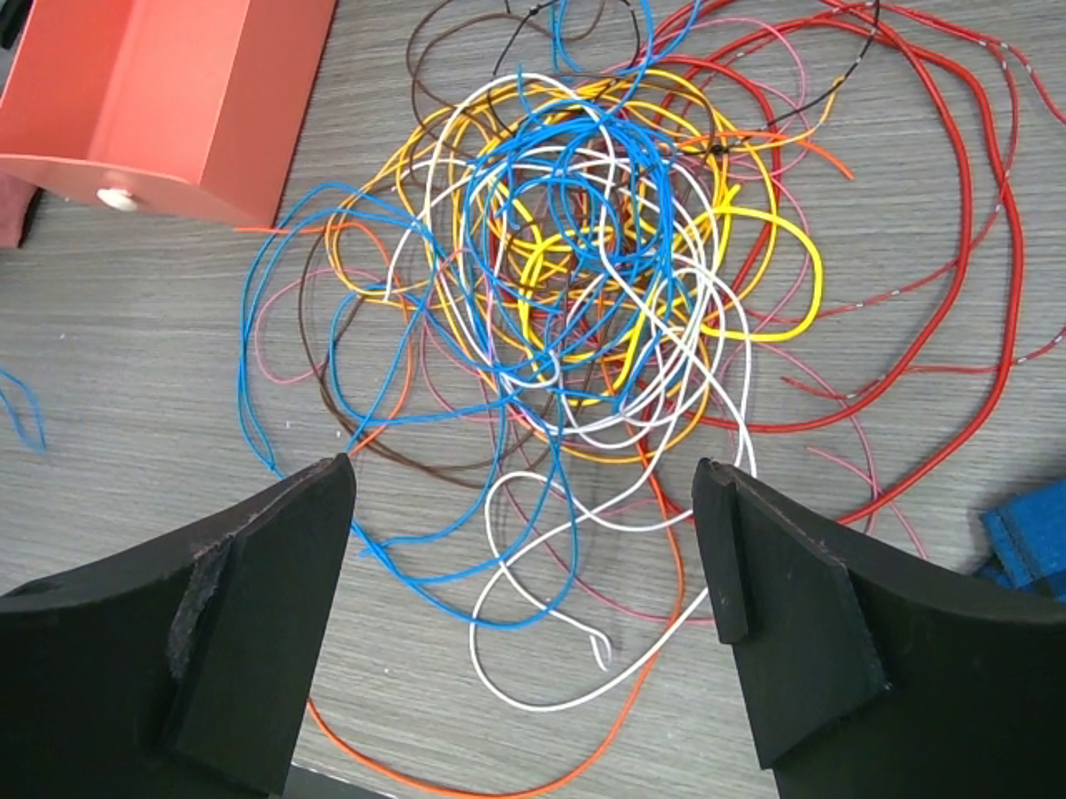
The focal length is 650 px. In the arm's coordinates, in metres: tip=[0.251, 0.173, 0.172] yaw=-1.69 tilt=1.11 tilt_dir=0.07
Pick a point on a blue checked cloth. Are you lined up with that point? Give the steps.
Blue checked cloth: pixel (1026, 528)
Going straight down, the gripper lands at: (651, 504)
Gap right in the image ≈ 0.136 m
Gap up in the image ≈ -0.011 m
Image right, in the arm's axes = (cos(yaw), sin(yaw)) = (cos(-1.69), sin(-1.69)) = (-0.119, -0.993)
Image up, in the arm's axes = (-sin(yaw), cos(yaw)) = (0.993, -0.119)
Move = gap right × image right + gap up × image up = 0.136 × (-0.119, -0.993) + (-0.011) × (0.993, -0.119) = (-0.027, -0.134) m
Target = tip + move = (0.251, 0.173) + (-0.027, -0.134) = (0.224, 0.039) m
Distance to move = √((-0.027)² + (-0.134)²) = 0.137 m
Lined up (within 0.02 m)? 0.137 ≥ 0.02, so no
